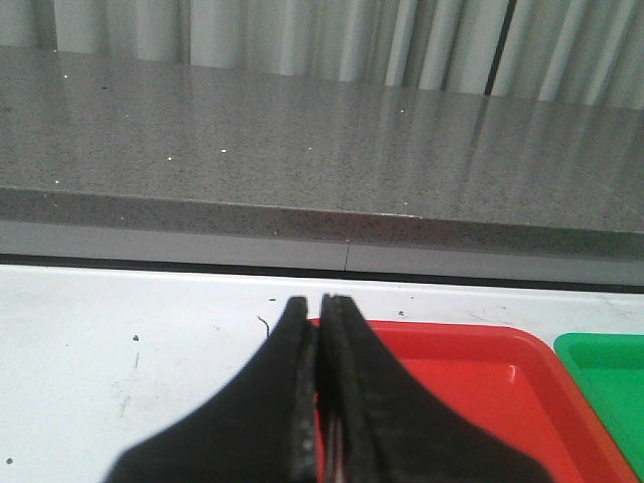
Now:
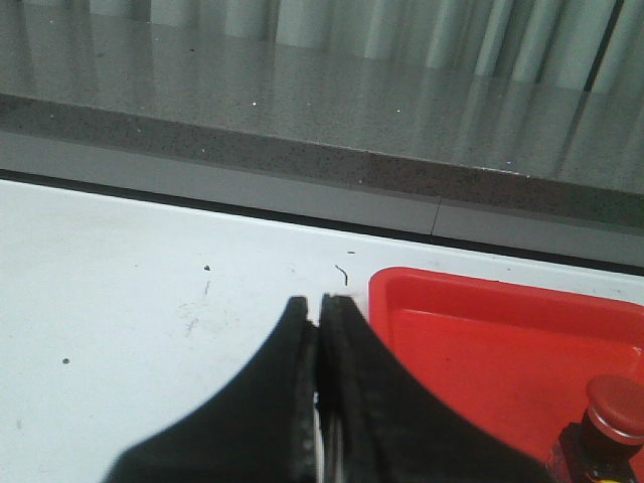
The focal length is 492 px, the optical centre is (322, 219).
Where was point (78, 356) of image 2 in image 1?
[21, 454]
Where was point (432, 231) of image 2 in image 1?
[345, 267]
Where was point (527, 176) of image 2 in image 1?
[420, 217]
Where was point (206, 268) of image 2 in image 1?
[135, 338]
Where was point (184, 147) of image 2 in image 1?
[103, 216]
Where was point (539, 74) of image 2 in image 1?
[444, 81]
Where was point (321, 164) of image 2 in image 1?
[237, 221]
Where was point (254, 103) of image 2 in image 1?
[169, 157]
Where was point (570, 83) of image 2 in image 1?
[472, 85]
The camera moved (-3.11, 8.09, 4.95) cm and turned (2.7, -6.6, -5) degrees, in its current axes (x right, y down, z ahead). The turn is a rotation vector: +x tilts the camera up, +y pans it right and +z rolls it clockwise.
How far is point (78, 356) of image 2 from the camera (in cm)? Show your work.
Same point in image 1: (21, 454)
Lens distortion: small
With the camera's turn undone = (21, 454) rotated by (-2.7, 6.6, 5) degrees = (70, 443)
Parallax in y = 443 − 356 = 87 px
Pixels from centre = 443 − 219 = 224 px
Depth = (focal length × move down − pixels from centre × move ahead) ÷ parallax = (492 × 8.09 − 224 × 4.95) ÷ 87 = (3980.28 − 1108.8) ÷ 87 = 2871.48 ÷ 87 = 33.0 cm
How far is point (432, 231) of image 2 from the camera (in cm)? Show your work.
Same point in image 1: (345, 267)
Lens distortion: small
With the camera's turn undone = (345, 267) rotated by (-2.7, 6.6, 5) degrees = (397, 296)
Parallax in y = 296 − 231 = 65 px
Pixels from centre = 296 − 219 = 77 px
Depth = (focal length × move down − pixels from centre × move ahead) ÷ parallax = (492 × 8.09 − 77 × 4.95) ÷ 65 = (3980.28 − 381.15) ÷ 65 = 3599.13 ÷ 65 = 55.4 cm
